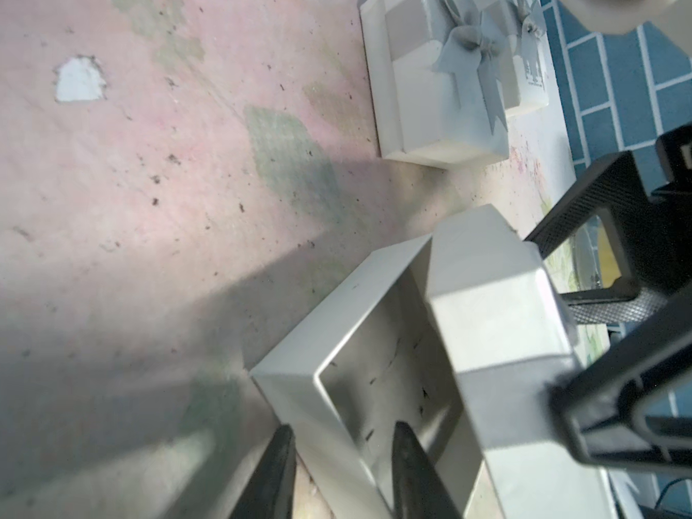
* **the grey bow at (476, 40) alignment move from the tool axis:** right 59 mm and up 89 mm
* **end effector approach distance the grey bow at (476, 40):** 110 mm
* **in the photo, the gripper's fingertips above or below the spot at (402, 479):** above
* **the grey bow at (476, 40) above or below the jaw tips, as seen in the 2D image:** above
